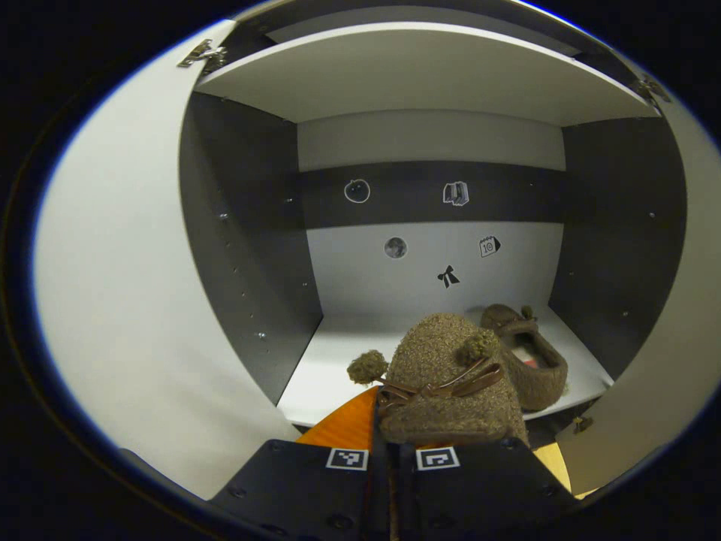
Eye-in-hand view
[request] In terms of distance from the camera, does the spot at pixel (572, 397) exceed the spot at pixel (583, 260)? (yes/no)
[reply] No.
[request] whats closer to the camera the spot at pixel (450, 256) or the spot at pixel (288, 327)
[reply] The spot at pixel (288, 327).
[request] What's the depth of the spot at pixel (570, 225) in this frame?
[reply] 31.2 cm.
[request] Checking: how far is the spot at pixel (381, 352) from my camera right now?
[reply] 39.5 cm.
